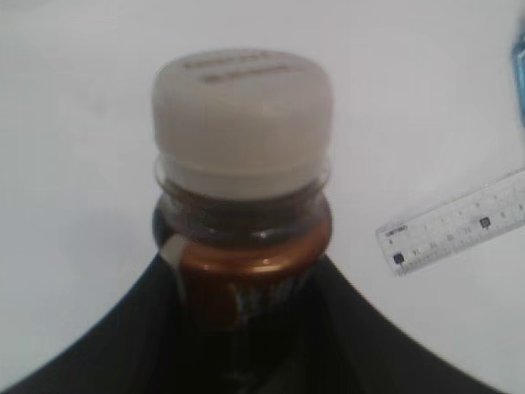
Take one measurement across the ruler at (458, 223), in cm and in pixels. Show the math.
True span ≈ 2.9 cm
Opposite edges: (449, 200), (468, 246)
Apparent span = √((468 − 449)² + (246 − 200)²) = 50 px
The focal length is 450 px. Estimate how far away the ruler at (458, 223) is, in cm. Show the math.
Distance = focal length × true span / apparent span = 450 × 2.9 / 50 = 26.1 cm
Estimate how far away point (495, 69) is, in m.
0.243
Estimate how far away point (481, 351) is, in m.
0.266
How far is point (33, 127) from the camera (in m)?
0.239
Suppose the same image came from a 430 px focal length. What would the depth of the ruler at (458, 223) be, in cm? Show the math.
Distance = focal length × true span / apparent span = 430 × 2.9 / 50 = 24.9 cm
